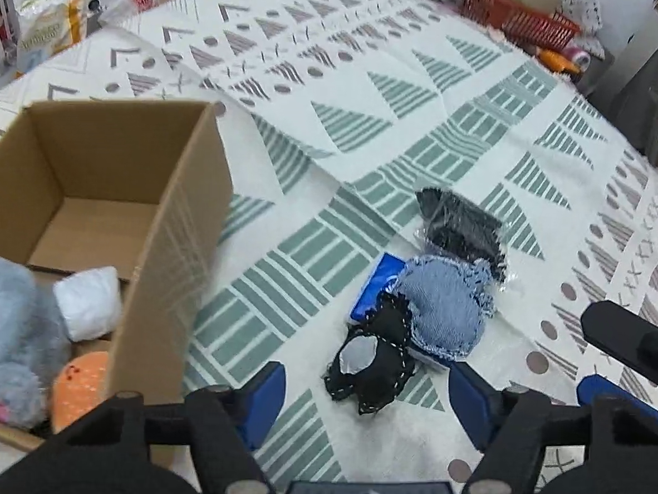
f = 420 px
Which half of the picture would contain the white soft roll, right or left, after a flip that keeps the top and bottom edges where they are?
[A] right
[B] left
[A]
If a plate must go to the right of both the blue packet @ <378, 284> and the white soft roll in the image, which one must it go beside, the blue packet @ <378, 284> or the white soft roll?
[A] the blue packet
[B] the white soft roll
[A]
